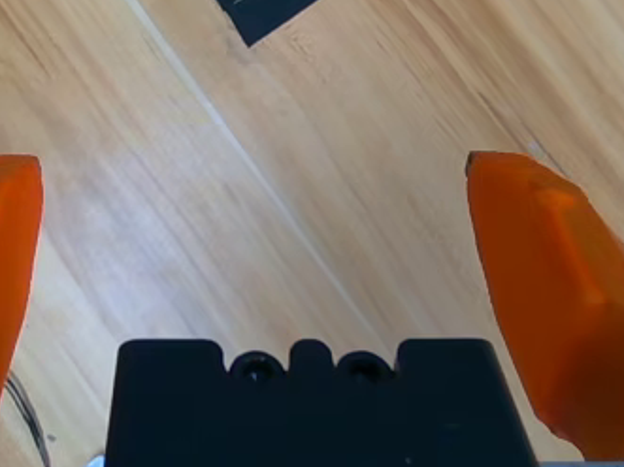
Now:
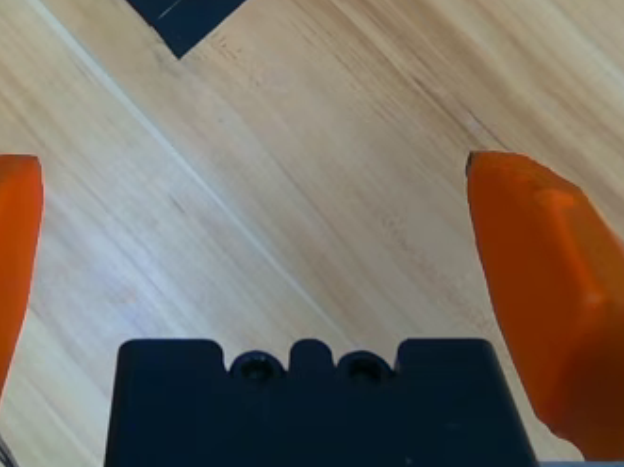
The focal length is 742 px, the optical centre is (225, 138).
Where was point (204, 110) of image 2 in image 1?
[268, 100]
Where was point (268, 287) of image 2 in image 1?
[310, 284]
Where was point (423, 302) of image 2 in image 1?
[463, 318]
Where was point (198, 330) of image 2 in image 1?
[235, 316]
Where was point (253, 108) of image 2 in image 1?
[317, 105]
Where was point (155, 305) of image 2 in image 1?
[195, 287]
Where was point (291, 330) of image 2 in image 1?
[323, 323]
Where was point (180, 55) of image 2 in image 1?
[250, 43]
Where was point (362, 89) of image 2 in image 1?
[428, 100]
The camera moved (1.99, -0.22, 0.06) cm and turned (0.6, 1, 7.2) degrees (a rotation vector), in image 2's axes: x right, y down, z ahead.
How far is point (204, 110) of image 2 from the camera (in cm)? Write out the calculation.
Same point in image 1: (268, 100)
Lens distortion: small
Corrected for the turn = (268, 100) rotated by (-0.6, -1, -7.2) degrees = (250, 104)
Parallax in x = 250 - 204 = 46 px
Pixels from centre = 250 - 225 = 25 px
Depth = (focal length * move right - pixels from centre * move ahead) / parallax = (742 * 1.99 - 25 * 0.06) / 46 = (1476.58 - 1.5) / 46 = 1475.08 / 46 = 32.1 cm
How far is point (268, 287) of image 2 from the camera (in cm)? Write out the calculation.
Same point in image 1: (310, 284)
Lens distortion: small
Corrected for the turn = (310, 284) rotated by (-0.6, -1, -7.2) degrees = (315, 281)
Parallax in x = 315 - 268 = 47 px
Pixels from centre = 315 - 225 = 90 px
Depth = (focal length * move right - pixels from centre * move ahead) / parallax = (742 * 1.99 - 90 * 0.06) / 47 = (1476.58 - 5.4) / 47 = 1471.18 / 47 = 31.3 cm
